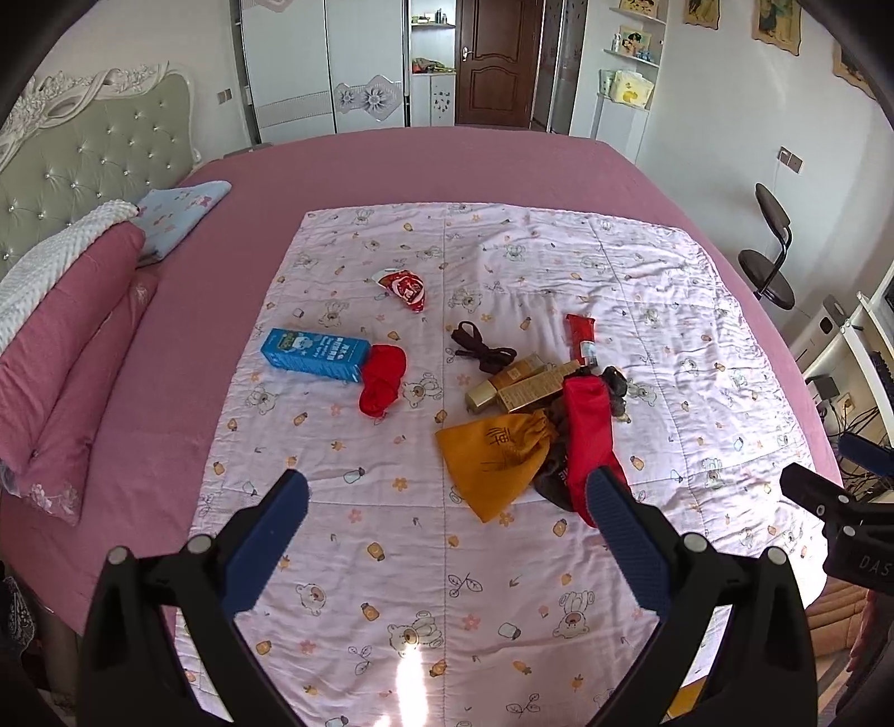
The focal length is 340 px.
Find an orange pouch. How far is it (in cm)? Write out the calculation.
Location: (498, 459)
Endpoints: (452, 481), (551, 441)
Apparent span = sqrt((551 - 452)^2 + (481 - 441)^2) = 107 px
Physical span ≈ 12.5 cm
Depth = focal length * physical span / apparent span = 340 * 12.5 / 107 = 39.7 cm
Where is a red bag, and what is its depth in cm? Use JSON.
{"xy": [587, 431], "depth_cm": 36.9}
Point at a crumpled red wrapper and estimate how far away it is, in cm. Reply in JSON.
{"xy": [405, 288], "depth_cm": 56.3}
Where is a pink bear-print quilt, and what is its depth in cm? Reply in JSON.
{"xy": [503, 588], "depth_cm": 32.2}
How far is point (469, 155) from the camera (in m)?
1.017
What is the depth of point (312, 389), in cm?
48.2
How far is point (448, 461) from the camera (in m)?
0.404
